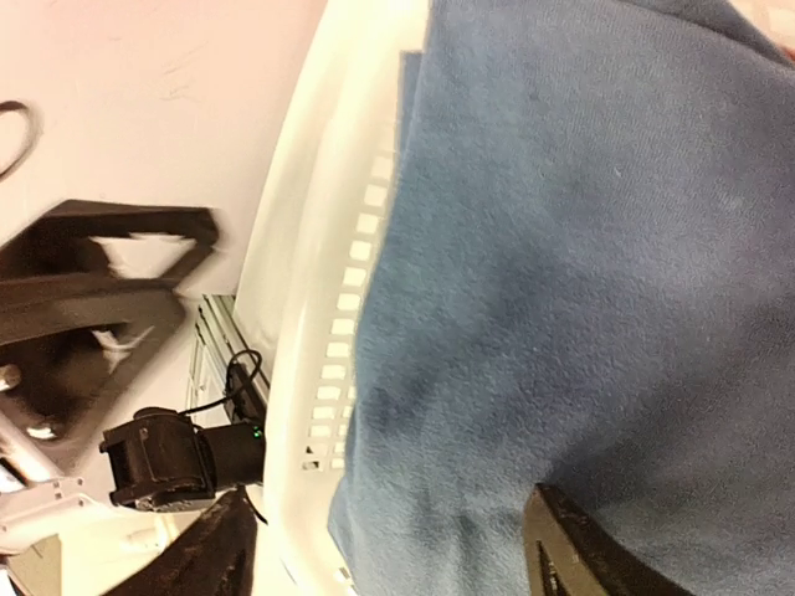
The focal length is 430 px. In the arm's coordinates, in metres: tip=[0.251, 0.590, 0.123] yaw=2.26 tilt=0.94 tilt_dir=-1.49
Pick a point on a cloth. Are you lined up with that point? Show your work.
Cloth: pixel (559, 248)
Going straight down, the gripper lands at: (453, 486)
Gap right in the picture ~ 0.026 m
Gap up in the picture ~ 0.063 m
Picture right, in the arm's axes = (cos(yaw), sin(yaw)) = (cos(2.26), sin(2.26)) = (-0.636, 0.772)
Picture up, in the arm's axes = (-sin(yaw), cos(yaw)) = (-0.772, -0.636)
Move = gap right * picture right + gap up * picture up = 0.026 * (-0.636, 0.772) + 0.063 * (-0.772, -0.636) = (-0.065, -0.020) m
Target = tip + move = (0.251, 0.590) + (-0.065, -0.020) = (0.186, 0.570) m
Distance to move = sqrt((-0.065)**2 + (-0.020)**2) = 0.068 m
Lined up (within 0.02 m)? 0.068 >= 0.02, so no
